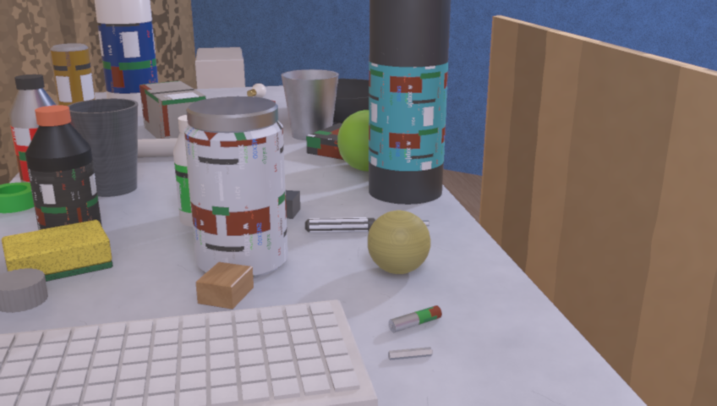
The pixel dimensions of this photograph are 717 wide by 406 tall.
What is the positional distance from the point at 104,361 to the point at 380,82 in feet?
1.38

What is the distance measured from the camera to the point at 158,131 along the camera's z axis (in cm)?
103.1

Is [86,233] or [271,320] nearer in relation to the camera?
[271,320]

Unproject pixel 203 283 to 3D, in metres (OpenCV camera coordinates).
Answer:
(-0.126, 0.065, 0.561)

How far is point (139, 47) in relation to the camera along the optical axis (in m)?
1.15

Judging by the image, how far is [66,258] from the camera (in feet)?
2.00

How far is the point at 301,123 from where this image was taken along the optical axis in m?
1.03

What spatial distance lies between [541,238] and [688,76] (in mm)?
508

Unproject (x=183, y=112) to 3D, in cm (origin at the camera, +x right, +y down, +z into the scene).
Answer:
(-25.3, -13.2, 100.4)

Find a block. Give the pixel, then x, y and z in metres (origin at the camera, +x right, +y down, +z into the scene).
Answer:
(225,285), at (-0.107, 0.066, 0.556)

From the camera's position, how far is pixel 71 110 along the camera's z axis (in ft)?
2.63

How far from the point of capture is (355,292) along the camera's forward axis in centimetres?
59.0

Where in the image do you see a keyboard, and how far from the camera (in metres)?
(192, 361), 0.462 metres

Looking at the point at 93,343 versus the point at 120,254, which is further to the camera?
the point at 120,254

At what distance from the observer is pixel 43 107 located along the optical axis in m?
0.66

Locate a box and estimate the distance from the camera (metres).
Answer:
[166,106], 0.989 metres

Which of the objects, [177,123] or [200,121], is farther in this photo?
[177,123]

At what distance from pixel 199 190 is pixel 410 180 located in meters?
0.27

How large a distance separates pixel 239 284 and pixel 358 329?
0.353 ft

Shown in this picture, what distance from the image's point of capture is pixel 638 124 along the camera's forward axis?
3.209 ft
